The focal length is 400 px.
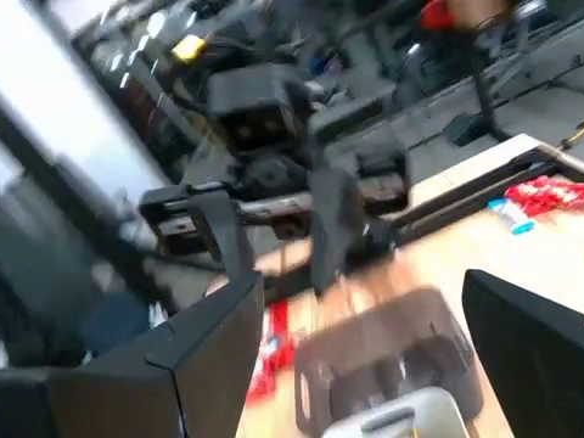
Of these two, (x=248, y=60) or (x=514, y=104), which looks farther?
(x=514, y=104)

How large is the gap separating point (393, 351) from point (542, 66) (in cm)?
338.8

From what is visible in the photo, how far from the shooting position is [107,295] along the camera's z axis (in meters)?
1.97

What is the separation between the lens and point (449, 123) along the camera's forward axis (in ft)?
9.53

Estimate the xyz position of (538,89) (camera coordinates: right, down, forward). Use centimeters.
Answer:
(185.4, -97.7, 277.6)

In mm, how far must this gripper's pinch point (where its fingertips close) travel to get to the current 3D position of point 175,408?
62

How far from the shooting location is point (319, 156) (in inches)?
10.33

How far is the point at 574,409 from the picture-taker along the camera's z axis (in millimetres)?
60

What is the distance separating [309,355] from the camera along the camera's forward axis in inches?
19.70

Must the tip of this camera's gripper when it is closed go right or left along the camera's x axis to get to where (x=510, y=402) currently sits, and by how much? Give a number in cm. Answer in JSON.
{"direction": "right", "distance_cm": 2.5}

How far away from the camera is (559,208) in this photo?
1.875ft

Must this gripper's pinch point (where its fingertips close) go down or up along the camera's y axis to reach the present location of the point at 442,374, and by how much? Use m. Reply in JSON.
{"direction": "down", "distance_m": 0.167}

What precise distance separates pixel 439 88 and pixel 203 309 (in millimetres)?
3860

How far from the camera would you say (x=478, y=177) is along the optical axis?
0.71 metres

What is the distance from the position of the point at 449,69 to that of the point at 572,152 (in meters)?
1.69

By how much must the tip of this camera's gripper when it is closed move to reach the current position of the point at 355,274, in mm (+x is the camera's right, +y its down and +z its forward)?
(93, 80, 584)

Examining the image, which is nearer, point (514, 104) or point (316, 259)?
point (316, 259)

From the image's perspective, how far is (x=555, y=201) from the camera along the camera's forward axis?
0.57 meters

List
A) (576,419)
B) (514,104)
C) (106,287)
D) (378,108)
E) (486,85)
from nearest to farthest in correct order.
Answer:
(576,419), (378,108), (106,287), (486,85), (514,104)

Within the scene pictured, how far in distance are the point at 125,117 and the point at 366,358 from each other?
11.546 ft

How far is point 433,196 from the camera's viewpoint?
2.484 feet

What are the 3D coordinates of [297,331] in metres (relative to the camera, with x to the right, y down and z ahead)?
(0.011, 0.184, 0.646)

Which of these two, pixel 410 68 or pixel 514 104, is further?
pixel 410 68

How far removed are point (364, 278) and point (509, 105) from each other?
9.132 feet

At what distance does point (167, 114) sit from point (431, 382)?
11.704 feet

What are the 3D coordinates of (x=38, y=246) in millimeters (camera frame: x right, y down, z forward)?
(-1101, 120, 1825)

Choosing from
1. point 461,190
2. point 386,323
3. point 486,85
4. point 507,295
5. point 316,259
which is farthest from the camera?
point 486,85
